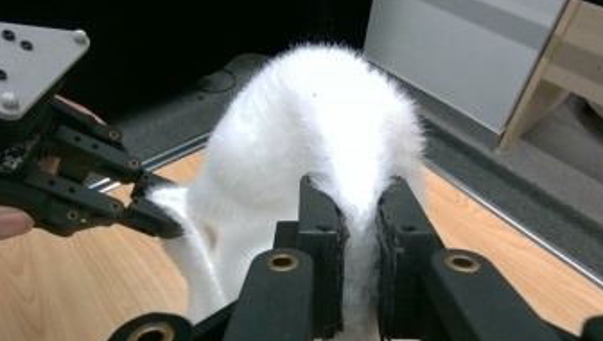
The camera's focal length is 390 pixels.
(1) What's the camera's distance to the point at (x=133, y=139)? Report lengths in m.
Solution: 1.437 m.
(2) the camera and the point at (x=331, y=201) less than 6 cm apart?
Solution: No.
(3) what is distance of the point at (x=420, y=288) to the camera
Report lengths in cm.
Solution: 7.6 cm.
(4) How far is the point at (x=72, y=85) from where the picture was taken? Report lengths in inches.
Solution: 49.7 in.
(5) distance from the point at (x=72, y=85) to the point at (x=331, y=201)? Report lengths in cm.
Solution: 140.8 cm.
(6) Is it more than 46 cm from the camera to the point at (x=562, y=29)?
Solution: Yes.
